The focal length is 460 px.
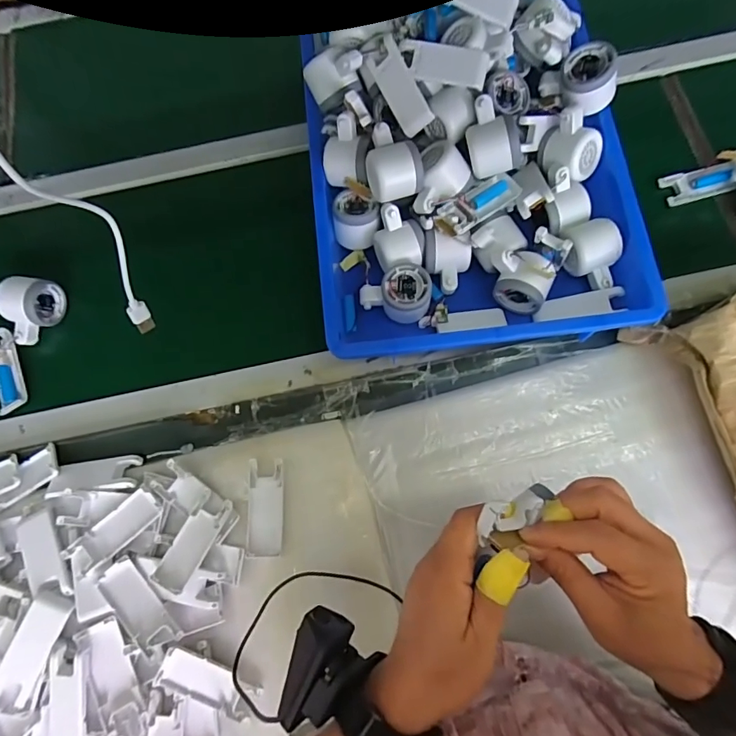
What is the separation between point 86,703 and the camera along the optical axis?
1.470ft

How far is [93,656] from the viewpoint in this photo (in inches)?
18.24

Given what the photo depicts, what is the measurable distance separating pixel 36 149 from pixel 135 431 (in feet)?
1.68

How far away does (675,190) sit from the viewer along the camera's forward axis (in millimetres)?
601

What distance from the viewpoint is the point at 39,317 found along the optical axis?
58.4cm

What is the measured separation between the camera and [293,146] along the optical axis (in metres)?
0.64

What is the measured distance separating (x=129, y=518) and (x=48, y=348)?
10.38 inches

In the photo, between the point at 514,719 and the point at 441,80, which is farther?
the point at 441,80

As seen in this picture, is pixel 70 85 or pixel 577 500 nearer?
pixel 577 500

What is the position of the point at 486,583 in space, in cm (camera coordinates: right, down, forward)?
(6.9, 12.6, 27.2)

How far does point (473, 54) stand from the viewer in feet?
1.68

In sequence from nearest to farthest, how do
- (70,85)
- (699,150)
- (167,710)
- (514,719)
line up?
1. (514,719)
2. (167,710)
3. (699,150)
4. (70,85)

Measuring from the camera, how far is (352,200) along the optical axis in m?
0.57

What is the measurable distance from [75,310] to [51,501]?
250 mm

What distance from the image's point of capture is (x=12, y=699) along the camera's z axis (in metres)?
0.46

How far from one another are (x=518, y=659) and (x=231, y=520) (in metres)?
0.31

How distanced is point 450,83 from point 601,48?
171mm

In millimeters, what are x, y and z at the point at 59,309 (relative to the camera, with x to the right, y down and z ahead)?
(-404, -77, 609)

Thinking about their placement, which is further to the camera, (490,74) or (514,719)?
(490,74)

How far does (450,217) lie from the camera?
1.766 ft

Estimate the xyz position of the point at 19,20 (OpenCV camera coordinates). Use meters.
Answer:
(-0.577, -0.575, 0.768)

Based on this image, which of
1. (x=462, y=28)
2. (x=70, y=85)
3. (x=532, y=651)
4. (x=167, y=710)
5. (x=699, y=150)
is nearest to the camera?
(x=532, y=651)

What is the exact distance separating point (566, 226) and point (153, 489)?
567 mm
